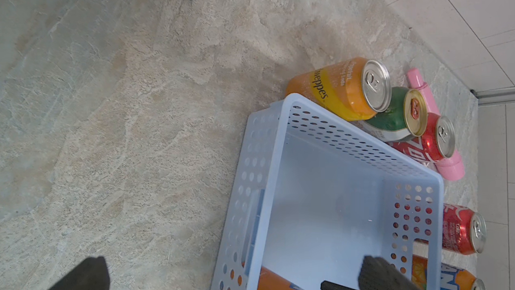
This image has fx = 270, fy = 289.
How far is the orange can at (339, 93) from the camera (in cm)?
27.9
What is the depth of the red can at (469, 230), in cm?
40.5
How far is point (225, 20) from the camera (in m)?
0.330
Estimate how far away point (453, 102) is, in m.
0.658
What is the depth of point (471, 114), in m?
0.715
